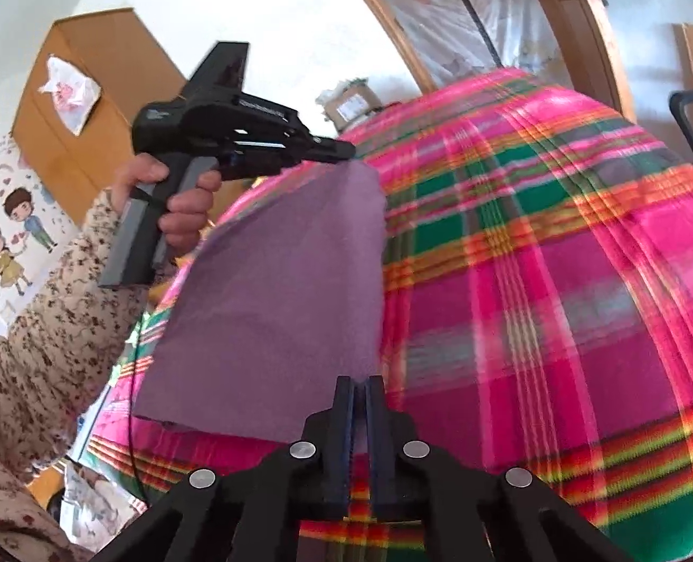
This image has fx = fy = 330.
Guess how far the plaid-covered table at x=601, y=265 is from the lens. Use mm. (Use "NOT_FOUND" if it's out of view.) approx. 123 mm
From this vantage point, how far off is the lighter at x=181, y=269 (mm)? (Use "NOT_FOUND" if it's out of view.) NOT_FOUND
How much is the distance from the spot at pixel x=617, y=252 to the spot at pixel x=452, y=117 (mm)? approx. 350 mm
